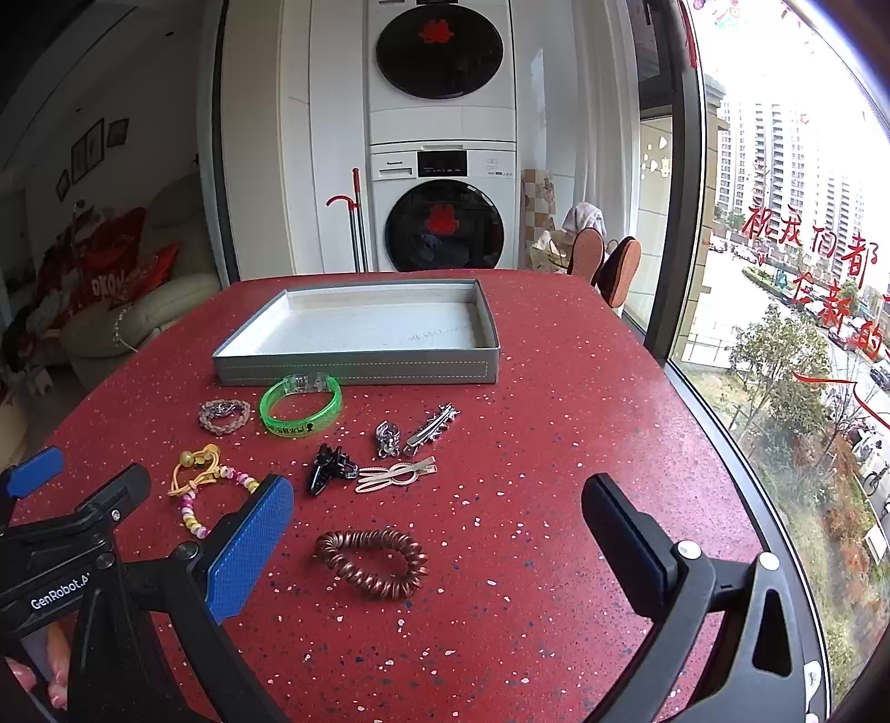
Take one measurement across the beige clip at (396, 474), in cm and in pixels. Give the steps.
Real size ~ 5.4 cm
Edges: (358, 481), (437, 468)
Apparent size = sqrt((437 - 358)**2 + (481 - 468)**2) = 80 px
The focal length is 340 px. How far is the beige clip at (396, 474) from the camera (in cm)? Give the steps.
Depth = focal length * real size / apparent size = 340 * 5.4 / 80 = 23.0 cm
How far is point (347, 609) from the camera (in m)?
0.144
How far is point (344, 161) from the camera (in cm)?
118.3
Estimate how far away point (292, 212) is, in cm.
109.5
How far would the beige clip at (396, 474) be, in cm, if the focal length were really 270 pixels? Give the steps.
Depth = focal length * real size / apparent size = 270 * 5.4 / 80 = 18.2 cm
